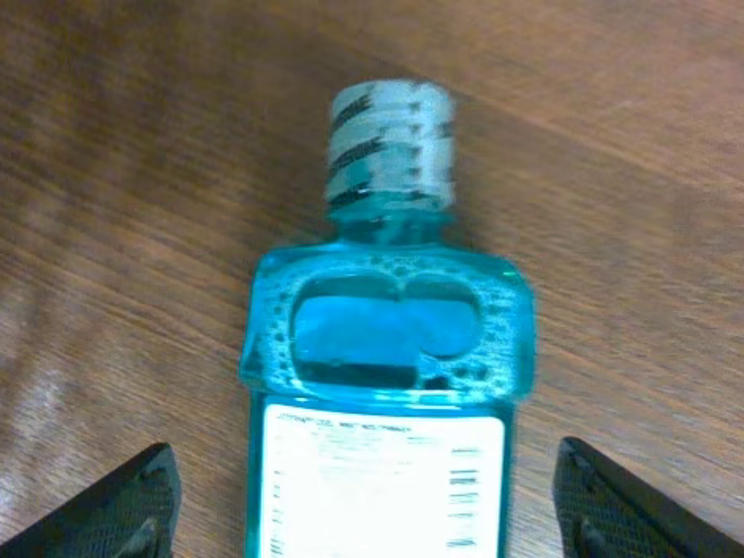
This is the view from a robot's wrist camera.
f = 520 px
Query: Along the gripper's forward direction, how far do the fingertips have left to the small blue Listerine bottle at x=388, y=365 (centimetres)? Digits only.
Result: 2.4
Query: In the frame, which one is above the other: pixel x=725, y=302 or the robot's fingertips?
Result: pixel x=725, y=302
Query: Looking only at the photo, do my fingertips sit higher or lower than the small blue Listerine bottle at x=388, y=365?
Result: lower
